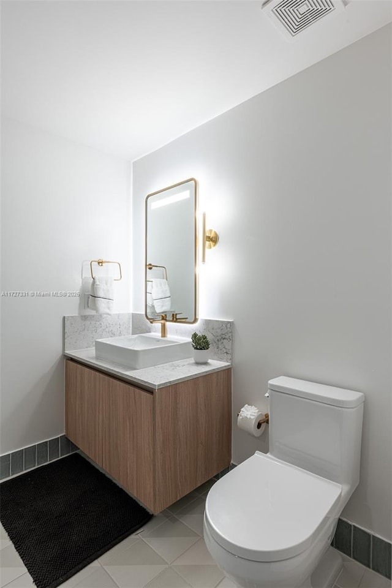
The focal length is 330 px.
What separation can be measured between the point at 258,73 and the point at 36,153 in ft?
5.01

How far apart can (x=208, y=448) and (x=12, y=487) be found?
1258 millimetres

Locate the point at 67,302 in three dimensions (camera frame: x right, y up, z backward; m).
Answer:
(-0.94, -0.07, -2.42)

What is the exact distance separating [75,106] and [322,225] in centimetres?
163

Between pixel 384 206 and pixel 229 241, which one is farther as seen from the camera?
pixel 229 241

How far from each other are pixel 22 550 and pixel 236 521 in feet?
3.74

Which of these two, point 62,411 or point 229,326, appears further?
point 62,411

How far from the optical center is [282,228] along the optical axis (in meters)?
1.77

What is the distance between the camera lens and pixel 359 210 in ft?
4.87

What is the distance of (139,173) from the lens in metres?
2.74

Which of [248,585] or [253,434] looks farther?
[253,434]

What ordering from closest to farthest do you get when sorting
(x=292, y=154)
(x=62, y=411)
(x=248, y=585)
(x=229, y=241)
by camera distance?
(x=248, y=585), (x=292, y=154), (x=229, y=241), (x=62, y=411)

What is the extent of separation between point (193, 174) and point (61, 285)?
1.23 metres

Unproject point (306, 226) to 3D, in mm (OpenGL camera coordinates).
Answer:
(561, 343, -1674)

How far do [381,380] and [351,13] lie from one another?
1.52 metres

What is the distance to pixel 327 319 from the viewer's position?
1.59 m

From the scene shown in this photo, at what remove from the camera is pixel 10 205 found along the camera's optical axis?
215 cm

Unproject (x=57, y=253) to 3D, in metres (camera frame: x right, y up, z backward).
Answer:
(-0.99, 0.29, -2.36)

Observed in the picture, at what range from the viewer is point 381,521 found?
142cm

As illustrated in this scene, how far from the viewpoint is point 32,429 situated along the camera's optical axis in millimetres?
2266

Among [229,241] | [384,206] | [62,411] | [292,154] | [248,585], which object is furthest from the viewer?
[62,411]

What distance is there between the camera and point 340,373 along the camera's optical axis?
1.55 m

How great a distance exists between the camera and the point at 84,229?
2514 mm
